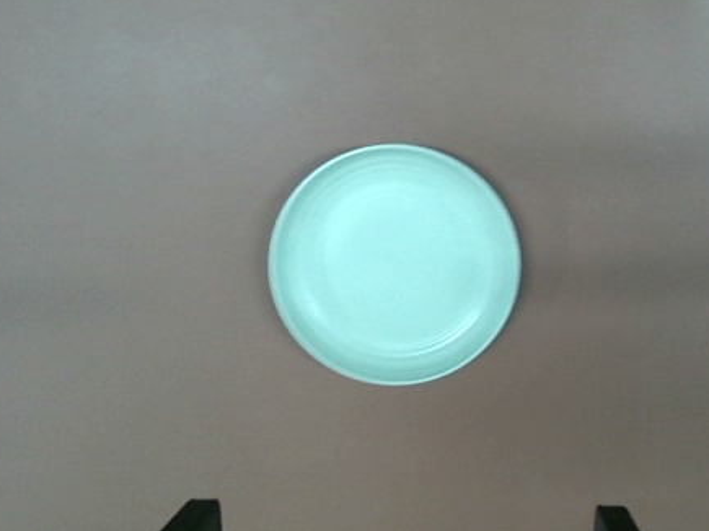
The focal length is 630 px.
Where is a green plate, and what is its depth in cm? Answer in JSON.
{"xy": [396, 250], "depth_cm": 52.9}
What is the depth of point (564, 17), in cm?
48.8
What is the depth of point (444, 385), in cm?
57.1
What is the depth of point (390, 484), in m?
0.60
